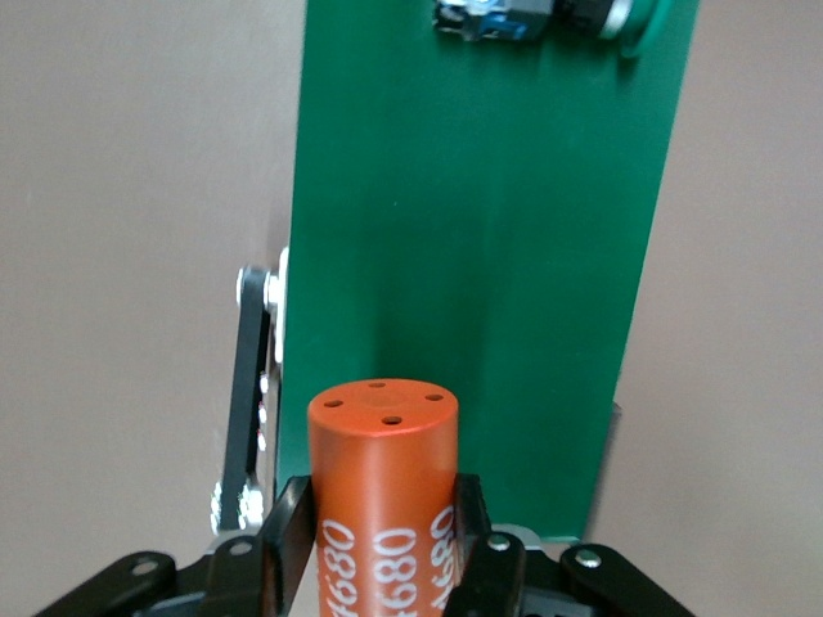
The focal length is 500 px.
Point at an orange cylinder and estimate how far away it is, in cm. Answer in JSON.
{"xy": [381, 433], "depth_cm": 12.9}
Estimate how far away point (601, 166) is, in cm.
19.8
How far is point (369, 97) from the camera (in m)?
0.188
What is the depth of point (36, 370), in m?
0.272
